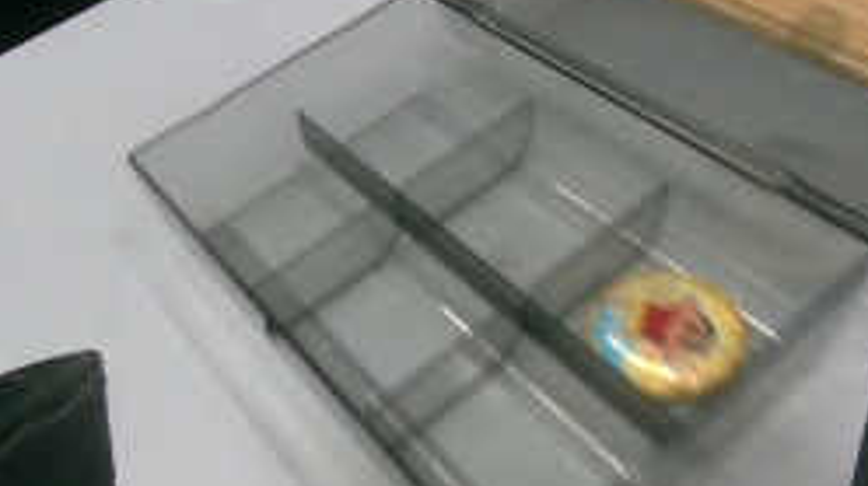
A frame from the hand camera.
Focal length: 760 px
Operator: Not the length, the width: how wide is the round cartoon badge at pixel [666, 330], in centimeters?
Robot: 4.3 centimeters.
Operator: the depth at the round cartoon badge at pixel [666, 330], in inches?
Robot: 8.7 inches.
